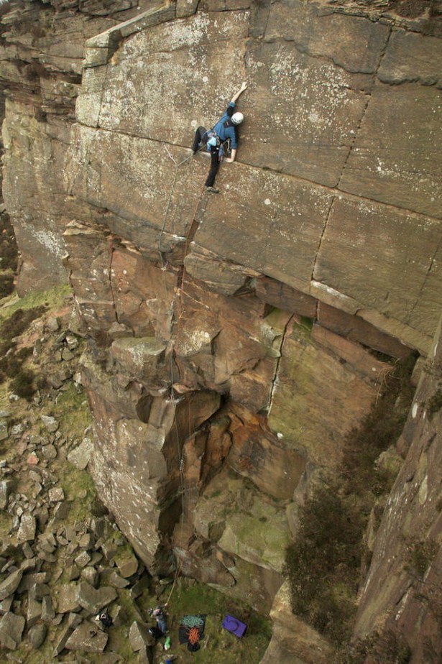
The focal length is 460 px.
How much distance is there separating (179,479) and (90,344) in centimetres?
334

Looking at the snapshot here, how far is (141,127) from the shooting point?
22.4 ft

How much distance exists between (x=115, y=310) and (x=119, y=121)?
3.34m

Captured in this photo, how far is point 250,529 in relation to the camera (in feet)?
28.9

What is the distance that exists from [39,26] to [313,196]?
38.8ft

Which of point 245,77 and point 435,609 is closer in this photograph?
point 435,609

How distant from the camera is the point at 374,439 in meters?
6.08

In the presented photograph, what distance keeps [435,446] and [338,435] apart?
279 centimetres

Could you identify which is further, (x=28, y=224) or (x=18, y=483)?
(x=28, y=224)

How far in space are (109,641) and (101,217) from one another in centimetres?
803

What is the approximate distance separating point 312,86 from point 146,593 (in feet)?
32.6

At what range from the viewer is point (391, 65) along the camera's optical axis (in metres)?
4.74

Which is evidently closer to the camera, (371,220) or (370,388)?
(371,220)

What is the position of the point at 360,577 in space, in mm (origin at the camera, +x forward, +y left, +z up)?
(5395, -1633, -2874)

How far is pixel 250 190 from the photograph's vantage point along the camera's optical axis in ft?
19.7

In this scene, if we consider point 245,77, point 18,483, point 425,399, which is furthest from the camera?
point 18,483

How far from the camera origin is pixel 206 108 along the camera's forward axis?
616 centimetres

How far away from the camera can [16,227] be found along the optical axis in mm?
16562

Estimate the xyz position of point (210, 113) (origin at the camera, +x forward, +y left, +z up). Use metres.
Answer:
(6.14, 0.13, 2.92)

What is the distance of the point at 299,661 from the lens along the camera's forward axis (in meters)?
5.80

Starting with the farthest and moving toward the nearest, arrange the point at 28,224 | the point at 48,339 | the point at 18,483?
1. the point at 28,224
2. the point at 48,339
3. the point at 18,483

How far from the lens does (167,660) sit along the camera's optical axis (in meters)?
8.71

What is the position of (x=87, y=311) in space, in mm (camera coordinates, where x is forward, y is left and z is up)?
(8930, 2591, 397)
